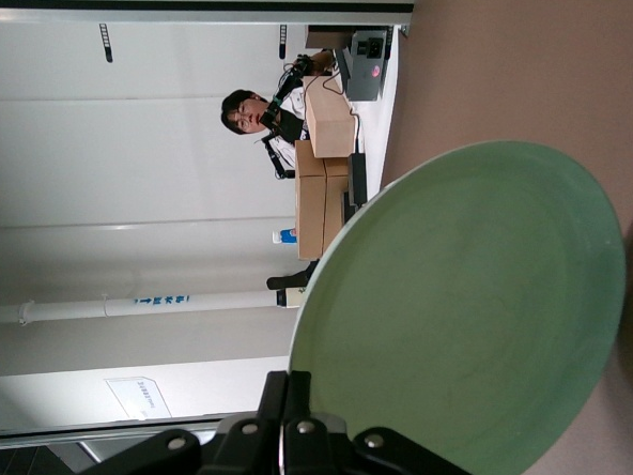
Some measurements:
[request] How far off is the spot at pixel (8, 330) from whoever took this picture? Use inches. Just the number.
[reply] 111.7
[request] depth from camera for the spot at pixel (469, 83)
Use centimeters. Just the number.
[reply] 37.1
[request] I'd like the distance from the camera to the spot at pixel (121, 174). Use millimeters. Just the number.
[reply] 2554
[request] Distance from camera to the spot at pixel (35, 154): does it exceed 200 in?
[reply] nope
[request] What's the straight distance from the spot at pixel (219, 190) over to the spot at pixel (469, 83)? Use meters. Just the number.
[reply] 2.470
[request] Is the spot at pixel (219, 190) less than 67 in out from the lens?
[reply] nope
